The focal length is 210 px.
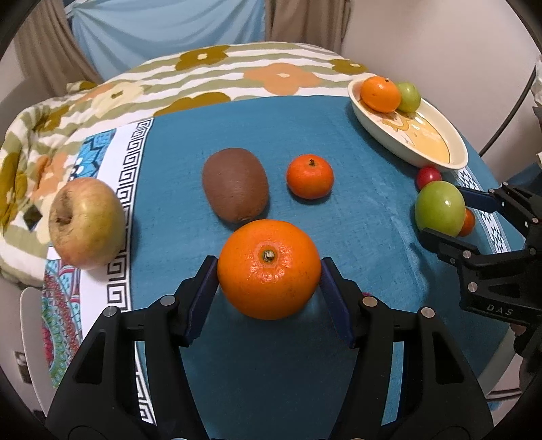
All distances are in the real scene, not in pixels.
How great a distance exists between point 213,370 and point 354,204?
171 millimetres

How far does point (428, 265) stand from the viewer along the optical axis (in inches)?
5.58

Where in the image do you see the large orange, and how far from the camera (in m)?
(269, 268), 0.093 m

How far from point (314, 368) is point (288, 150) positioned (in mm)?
193

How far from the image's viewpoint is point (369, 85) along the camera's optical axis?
0.226m

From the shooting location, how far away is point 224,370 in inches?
4.03

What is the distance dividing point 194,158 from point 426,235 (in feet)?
0.722

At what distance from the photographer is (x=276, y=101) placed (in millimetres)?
262

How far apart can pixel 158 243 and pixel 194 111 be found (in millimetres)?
188

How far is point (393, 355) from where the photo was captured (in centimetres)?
10.4

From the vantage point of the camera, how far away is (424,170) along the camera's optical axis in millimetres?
174

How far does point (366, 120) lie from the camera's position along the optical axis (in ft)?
0.657

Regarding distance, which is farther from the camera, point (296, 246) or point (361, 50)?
point (361, 50)

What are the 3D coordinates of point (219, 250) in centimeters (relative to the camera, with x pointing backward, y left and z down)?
(-14.8, 3.7, 3.2)

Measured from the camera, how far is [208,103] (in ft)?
1.809

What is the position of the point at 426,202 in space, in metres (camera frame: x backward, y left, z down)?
(-0.139, -0.132, -0.004)

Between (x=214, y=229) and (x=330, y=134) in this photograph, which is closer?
(x=214, y=229)

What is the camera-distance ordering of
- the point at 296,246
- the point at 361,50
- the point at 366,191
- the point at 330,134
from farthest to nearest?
the point at 361,50, the point at 330,134, the point at 366,191, the point at 296,246
